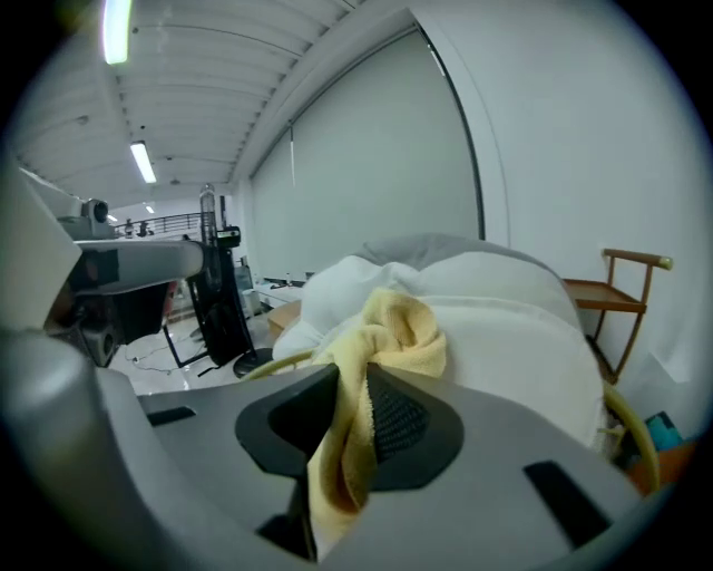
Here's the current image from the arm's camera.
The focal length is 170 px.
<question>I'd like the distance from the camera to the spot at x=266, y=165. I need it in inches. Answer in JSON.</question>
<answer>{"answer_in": 87.2}</answer>
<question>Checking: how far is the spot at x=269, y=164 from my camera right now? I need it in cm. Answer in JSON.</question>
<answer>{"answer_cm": 215.5}</answer>
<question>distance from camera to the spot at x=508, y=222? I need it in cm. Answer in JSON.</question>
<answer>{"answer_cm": 53.5}</answer>
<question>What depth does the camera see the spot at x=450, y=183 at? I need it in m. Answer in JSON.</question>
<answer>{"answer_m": 0.786}</answer>
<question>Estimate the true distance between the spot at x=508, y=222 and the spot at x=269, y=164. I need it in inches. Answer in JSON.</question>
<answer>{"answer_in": 119.1}</answer>
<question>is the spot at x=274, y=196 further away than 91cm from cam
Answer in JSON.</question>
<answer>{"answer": true}</answer>
